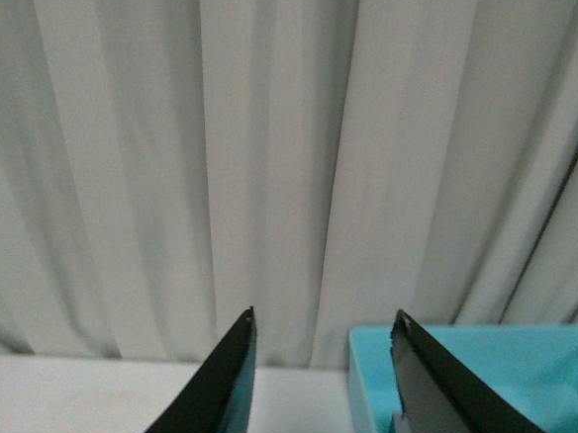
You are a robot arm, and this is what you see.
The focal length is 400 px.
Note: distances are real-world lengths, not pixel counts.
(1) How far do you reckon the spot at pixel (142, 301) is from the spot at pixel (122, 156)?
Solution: 17.8 cm
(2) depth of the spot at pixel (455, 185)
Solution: 38.1 cm
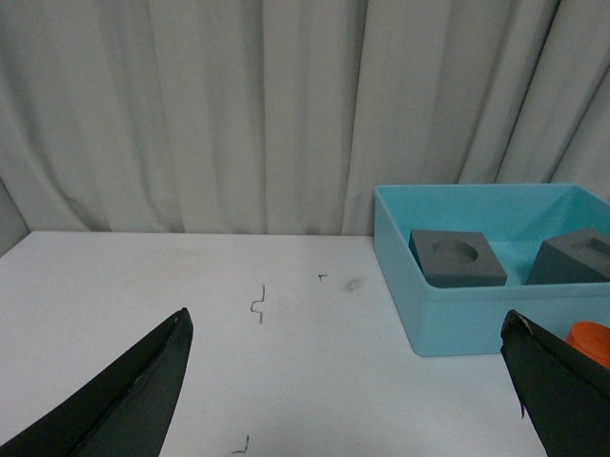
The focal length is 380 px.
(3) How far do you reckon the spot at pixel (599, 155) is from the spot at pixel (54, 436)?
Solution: 68.0 cm
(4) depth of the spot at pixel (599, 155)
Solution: 53.8 cm
